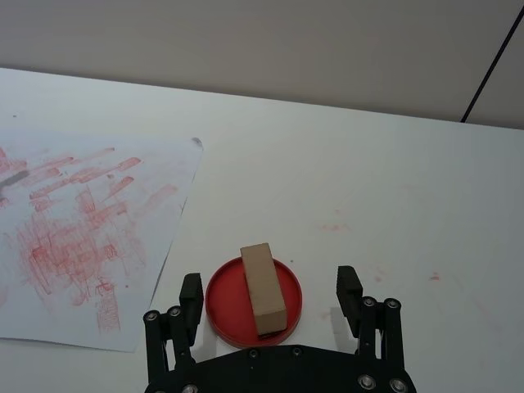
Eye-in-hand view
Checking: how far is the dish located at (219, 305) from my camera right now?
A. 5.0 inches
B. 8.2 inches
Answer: B. 8.2 inches
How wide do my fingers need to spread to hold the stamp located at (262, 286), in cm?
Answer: 1.9 centimeters.
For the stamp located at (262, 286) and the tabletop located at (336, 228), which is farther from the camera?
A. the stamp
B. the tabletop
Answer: B. the tabletop
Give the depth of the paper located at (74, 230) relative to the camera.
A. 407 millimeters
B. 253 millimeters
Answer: B. 253 millimeters
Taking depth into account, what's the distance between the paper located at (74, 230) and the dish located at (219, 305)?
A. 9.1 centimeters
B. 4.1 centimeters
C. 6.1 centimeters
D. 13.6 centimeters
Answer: D. 13.6 centimeters
